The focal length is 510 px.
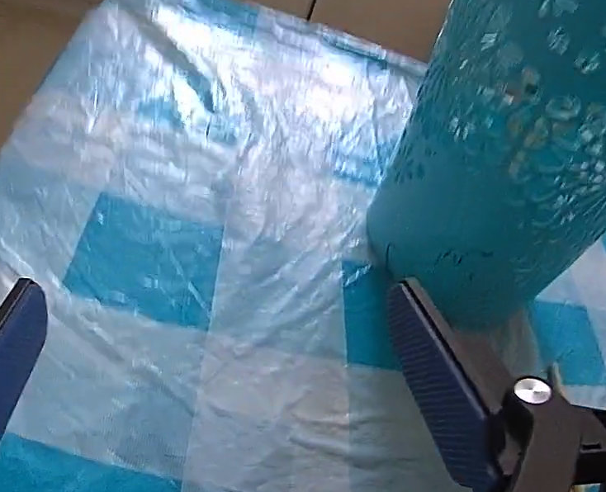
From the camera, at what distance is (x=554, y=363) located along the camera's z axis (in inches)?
9.25

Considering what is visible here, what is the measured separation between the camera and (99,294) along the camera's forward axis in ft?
0.57

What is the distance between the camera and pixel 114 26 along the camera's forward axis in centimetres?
29.0

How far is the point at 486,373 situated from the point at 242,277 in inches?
5.08

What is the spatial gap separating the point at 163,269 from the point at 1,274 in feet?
0.20

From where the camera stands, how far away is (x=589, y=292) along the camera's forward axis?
289mm

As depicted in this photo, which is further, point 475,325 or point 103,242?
point 475,325

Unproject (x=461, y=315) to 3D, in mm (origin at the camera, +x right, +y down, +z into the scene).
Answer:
(74, 34, 228)

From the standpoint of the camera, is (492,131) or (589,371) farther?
(589,371)

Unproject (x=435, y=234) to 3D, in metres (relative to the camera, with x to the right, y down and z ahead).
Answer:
(0.056, -0.003, 0.210)

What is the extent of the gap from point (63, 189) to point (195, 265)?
6.5cm

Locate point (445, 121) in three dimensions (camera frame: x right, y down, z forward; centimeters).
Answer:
(5.7, -4.7, 19.2)

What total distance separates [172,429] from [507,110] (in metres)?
0.15

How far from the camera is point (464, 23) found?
6.80 inches

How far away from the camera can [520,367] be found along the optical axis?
22.7cm

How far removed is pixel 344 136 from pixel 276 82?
5.8 centimetres

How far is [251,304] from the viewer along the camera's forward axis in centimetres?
19.7

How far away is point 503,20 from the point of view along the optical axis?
0.15 m

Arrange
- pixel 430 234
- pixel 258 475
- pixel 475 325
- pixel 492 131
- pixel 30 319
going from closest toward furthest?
pixel 30 319 < pixel 258 475 < pixel 492 131 < pixel 430 234 < pixel 475 325

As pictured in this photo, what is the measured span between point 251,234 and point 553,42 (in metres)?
0.14

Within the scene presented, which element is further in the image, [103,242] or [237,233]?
[237,233]

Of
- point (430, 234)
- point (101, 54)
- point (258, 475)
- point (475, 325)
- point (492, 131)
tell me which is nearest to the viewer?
point (258, 475)

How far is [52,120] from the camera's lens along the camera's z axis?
0.22 meters
